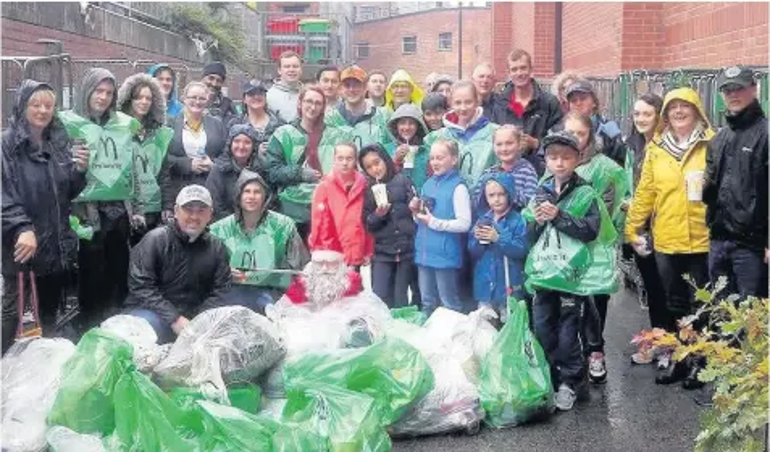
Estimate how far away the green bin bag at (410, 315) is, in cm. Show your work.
Edge pixels: (390, 309), (426, 318)
Actual size ≈ 22.9 cm
Size in pixels = √((426 - 390)² + (318 - 309)²) = 37 px
Focal length ≈ 1040 px
Depth = focal length × actual size / size in pixels = 1040 × 22.9 / 37 = 643.7 cm
